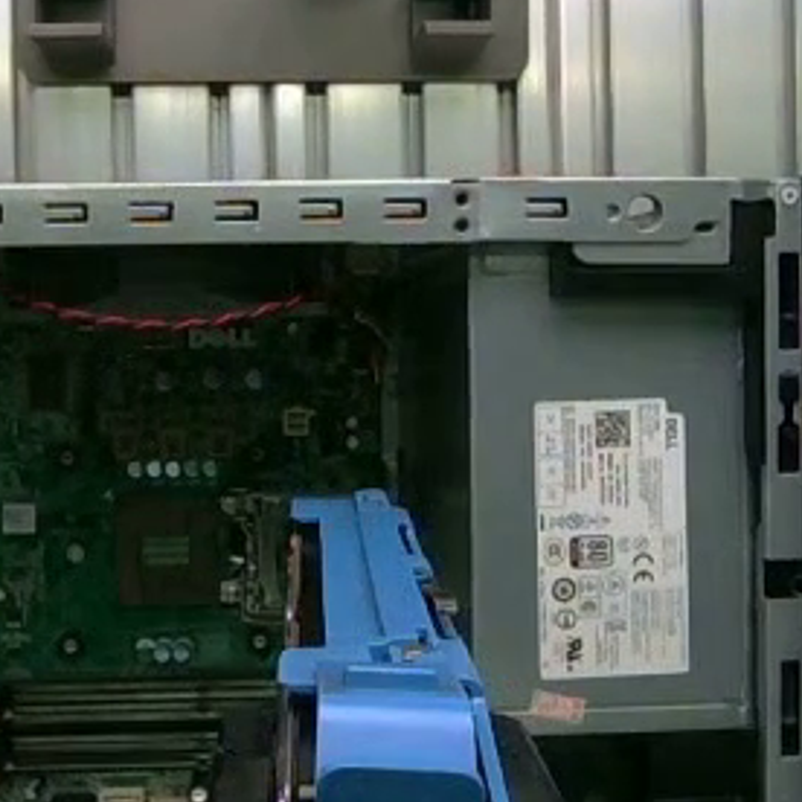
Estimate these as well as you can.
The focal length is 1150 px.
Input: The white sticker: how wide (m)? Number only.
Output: 0.043
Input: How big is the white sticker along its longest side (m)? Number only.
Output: 0.077
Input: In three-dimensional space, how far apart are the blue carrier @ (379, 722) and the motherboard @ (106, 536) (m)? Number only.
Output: 0.346
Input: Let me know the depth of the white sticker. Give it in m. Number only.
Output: 0.320
